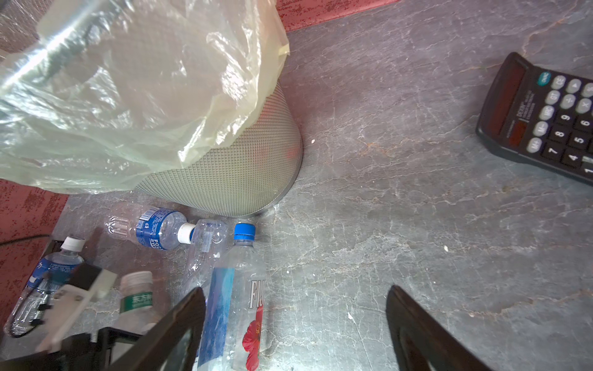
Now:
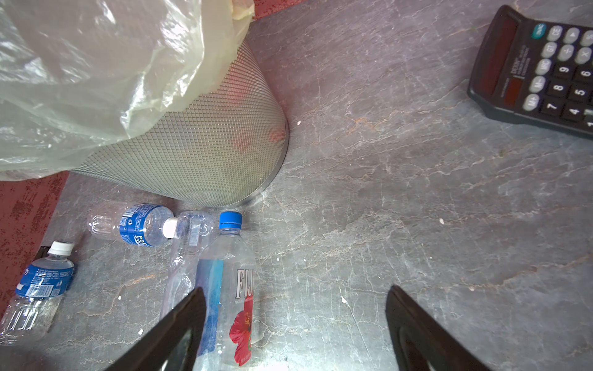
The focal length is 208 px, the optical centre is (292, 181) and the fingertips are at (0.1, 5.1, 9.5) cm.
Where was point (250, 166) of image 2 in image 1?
[268, 182]
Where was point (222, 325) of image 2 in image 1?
[231, 331]
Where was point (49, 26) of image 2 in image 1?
[138, 81]
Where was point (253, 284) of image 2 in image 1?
[264, 294]
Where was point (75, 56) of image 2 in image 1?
[154, 105]
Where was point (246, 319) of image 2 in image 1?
[257, 329]
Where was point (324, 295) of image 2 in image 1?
[331, 310]
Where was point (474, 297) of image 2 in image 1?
[474, 323]
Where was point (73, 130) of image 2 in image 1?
[135, 160]
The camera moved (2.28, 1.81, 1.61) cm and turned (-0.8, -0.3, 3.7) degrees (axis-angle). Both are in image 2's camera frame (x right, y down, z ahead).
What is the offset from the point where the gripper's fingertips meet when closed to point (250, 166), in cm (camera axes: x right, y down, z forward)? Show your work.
Match in image 1: (268, 182)
Lens distortion: small
Without the rotation = (268, 182) rotated by (0.8, 0.3, -3.7) degrees = (269, 181)
Disparity in x = 269 - 250 = 19 px
Pixels from centre = 269 - 292 = -23 px
Depth = (focal length * move right - pixels from centre * move ahead) / disparity = (208 * 2.28 - (-23) * 1.61) / 19 = (474.24 - (-37.03)) / 19 = 511.27 / 19 = 26.9 cm
Right of the camera = (x - centre x) * depth / focal length = (250 - 292) * 26.9 / 208 = -5.4 cm
Down from the camera = (y - centre y) * depth / focal length = (166 - 181) * 26.9 / 208 = -1.9 cm
Offset = (right, down, depth) - fingertips = (-5.4, -1.9, 26.9) - (0.1, 5.1, 9.5) = (-5.5, -7.0, 17.4) cm
Would the fingertips close on that exact spot? no
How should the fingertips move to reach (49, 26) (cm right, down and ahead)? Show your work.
Match in image 1: (138, 81)
Lens distortion: small
Without the rotation = (138, 81) rotated by (0.8, 0.3, -3.7) degrees = (132, 88)
Disparity in x = 132 - 49 = 83 px
Pixels from centre = 132 - 292 = -160 px
Depth = (focal length * move right - pixels from centre * move ahead) / disparity = (208 * 2.28 - (-160) * 1.61) / 83 = (474.24 - (-257.6)) / 83 = 731.84 / 83 = 8.8 cm
Right of the camera: about -10.3 cm
Down from the camera: about -6.2 cm
Offset = (right, down, depth) - fingertips = (-10.3, -6.2, 8.8) - (0.1, 5.1, 9.5) = (-10.4, -11.3, -0.7) cm
Would the fingertips close on that exact spot? no
